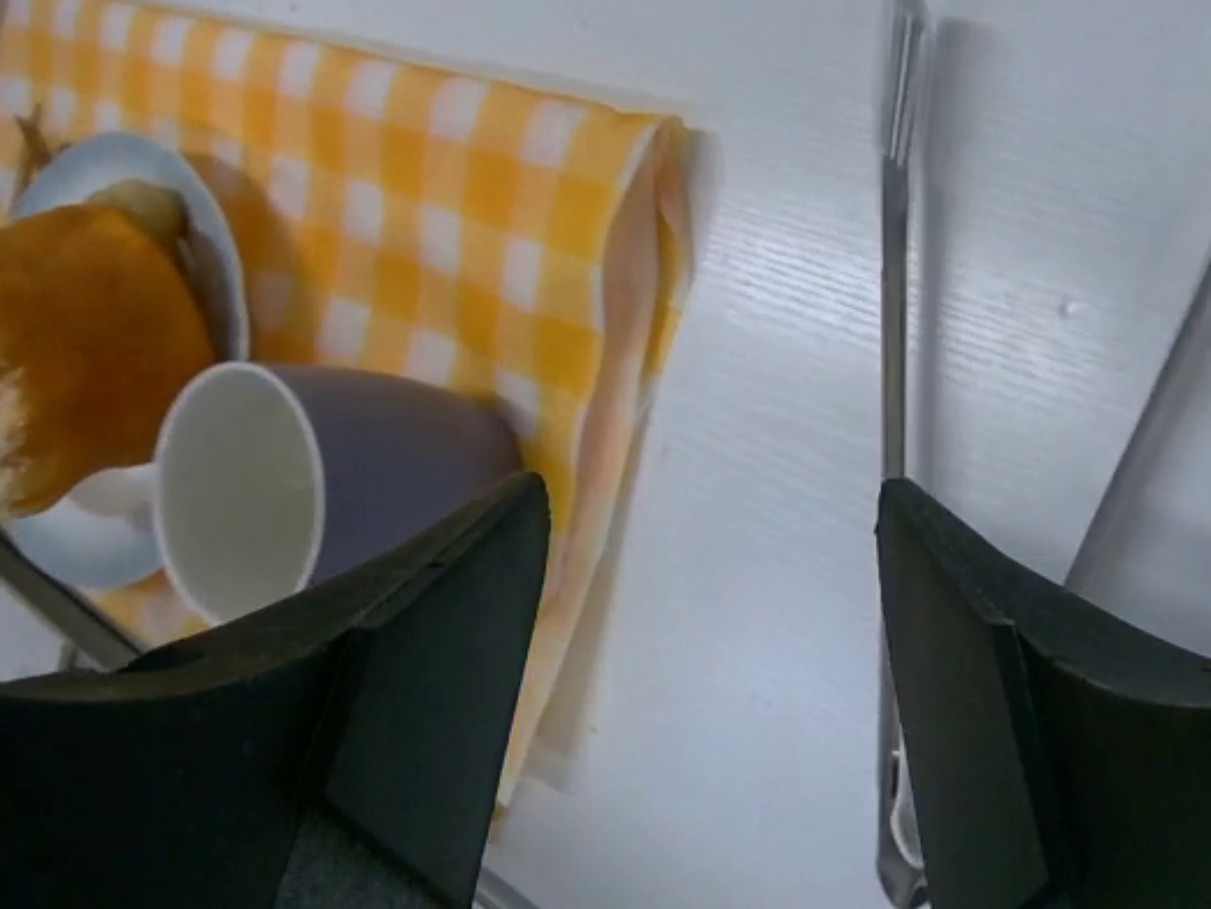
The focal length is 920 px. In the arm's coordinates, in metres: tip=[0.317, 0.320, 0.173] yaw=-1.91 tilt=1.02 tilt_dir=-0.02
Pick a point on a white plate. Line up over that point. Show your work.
White plate: pixel (89, 540)
Where the gripper would land: (951, 477)
Offset right in the image: about -0.388 m
Offset up in the image: about -0.035 m
Image right, in the arm's axes = (cos(yaw), sin(yaw)) = (cos(-1.91), sin(-1.91)) = (-0.333, -0.943)
Image up, in the arm's axes = (-sin(yaw), cos(yaw)) = (0.943, -0.333)
Move = offset right * image right + offset up * image up = -0.388 * (-0.333, -0.943) + (-0.035) * (0.943, -0.333) = (0.096, 0.378) m
Target = tip + move = (0.317, 0.320) + (0.096, 0.378) = (0.413, 0.698) m
Length of the move = sqrt(0.096^2 + 0.378^2) = 0.390 m
Already lined up (within 0.02 m)? 0.390 >= 0.02, so no
